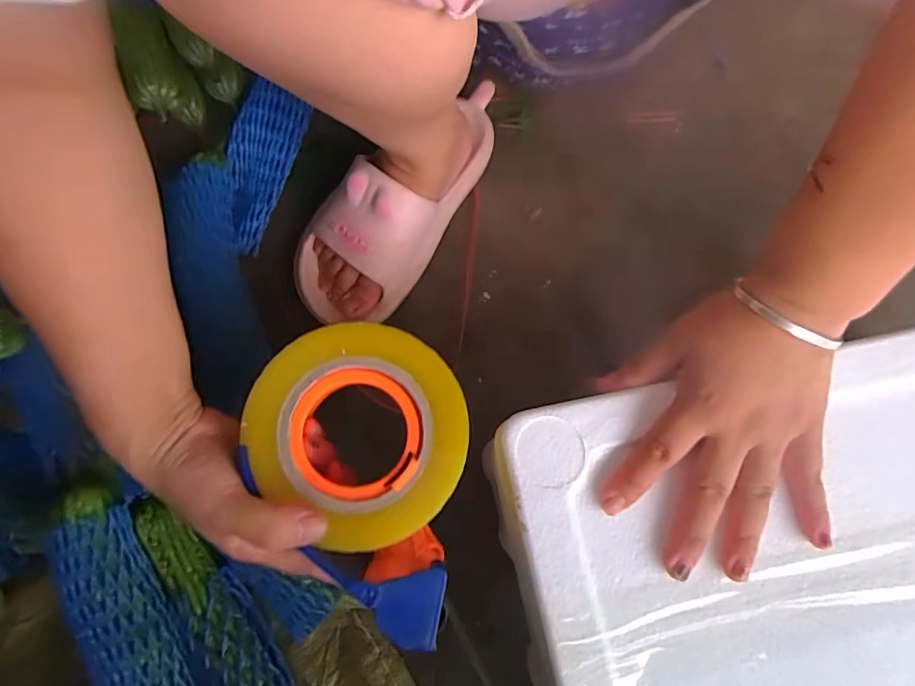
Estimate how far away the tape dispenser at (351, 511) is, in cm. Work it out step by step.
Edges: (396, 327), (396, 646)
Real size ≈ 19.2 cm
Apparent size = 646 - 327 = 319 px
Focal length ≈ 530 px
Depth = focal length · real size / apparent size = 530 · 19.2 / 319 = 31.9 cm
